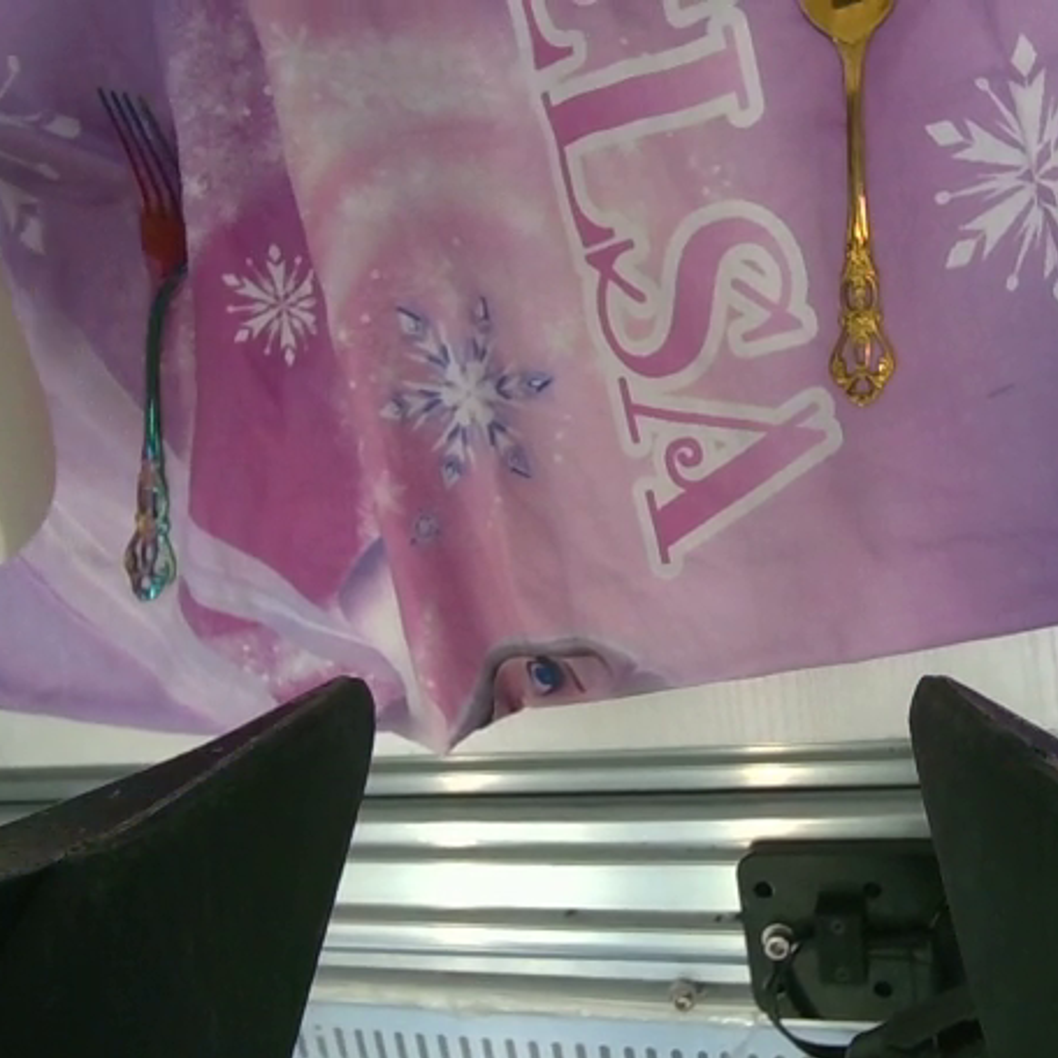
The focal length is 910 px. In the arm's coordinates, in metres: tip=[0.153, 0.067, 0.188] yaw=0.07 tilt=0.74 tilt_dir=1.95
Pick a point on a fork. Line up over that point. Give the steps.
Fork: pixel (147, 149)
Spot straight below the gripper: (779, 540)
Offset right in the image ≈ -0.247 m
Offset up in the image ≈ 0.142 m
Image right, in the arm's axes = (cos(yaw), sin(yaw)) = (cos(0.07), sin(0.07)) = (0.998, 0.070)
Image up, in the arm's axes = (-sin(yaw), cos(yaw)) = (-0.070, 0.998)
Move = offset right × image right + offset up × image up = -0.247 × (0.998, 0.070) + 0.142 × (-0.070, 0.998) = (-0.256, 0.124) m
Goal = tip + move = (0.153, 0.067) + (-0.256, 0.124) = (-0.103, 0.191) m
Distance to move = √((-0.256)² + 0.124²) = 0.284 m
Lined up before the move (within 0.02 m)? 0.284 ≥ 0.02, so no
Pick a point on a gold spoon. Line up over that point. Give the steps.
Gold spoon: pixel (864, 360)
Spot straight below the gripper: (779, 540)
Offset right in the image ≈ 0.025 m
Offset up in the image ≈ 0.060 m
Image right, in the arm's axes = (cos(yaw), sin(yaw)) = (cos(0.07), sin(0.07)) = (0.998, 0.070)
Image up, in the arm's axes = (-sin(yaw), cos(yaw)) = (-0.070, 0.998)
Move = offset right × image right + offset up × image up = 0.025 × (0.998, 0.070) + 0.060 × (-0.070, 0.998) = (0.021, 0.062) m
Goal = tip + move = (0.153, 0.067) + (0.021, 0.062) = (0.174, 0.129) m
Distance to move = √(0.021² + 0.062²) = 0.065 m
Lined up before the move (within 0.02 m)? 0.065 ≥ 0.02, so no
